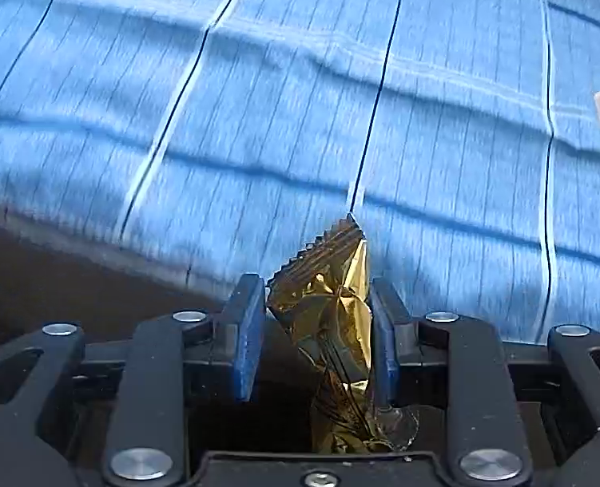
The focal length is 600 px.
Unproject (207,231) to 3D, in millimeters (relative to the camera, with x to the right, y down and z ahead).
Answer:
(-46, -6, 294)

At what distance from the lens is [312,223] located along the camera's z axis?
0.298m

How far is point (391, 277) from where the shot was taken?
292 mm

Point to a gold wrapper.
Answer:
[334,340]

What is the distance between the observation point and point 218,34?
340mm

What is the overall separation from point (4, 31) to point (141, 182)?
0.152m

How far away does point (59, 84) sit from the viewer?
323mm

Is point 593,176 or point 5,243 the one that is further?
point 593,176

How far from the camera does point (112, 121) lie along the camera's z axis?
31.7 cm

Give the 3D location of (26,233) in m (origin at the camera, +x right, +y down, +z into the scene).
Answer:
(-0.144, -0.001, 0.294)

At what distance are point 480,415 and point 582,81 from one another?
36.5 cm

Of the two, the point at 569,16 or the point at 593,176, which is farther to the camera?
the point at 569,16

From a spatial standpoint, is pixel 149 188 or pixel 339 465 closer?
pixel 339 465

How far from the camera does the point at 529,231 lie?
1.026 feet

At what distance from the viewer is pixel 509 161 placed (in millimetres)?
330

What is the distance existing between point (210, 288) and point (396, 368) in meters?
0.193

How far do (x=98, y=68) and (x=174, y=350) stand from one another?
11.13 inches

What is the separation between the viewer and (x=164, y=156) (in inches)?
12.24
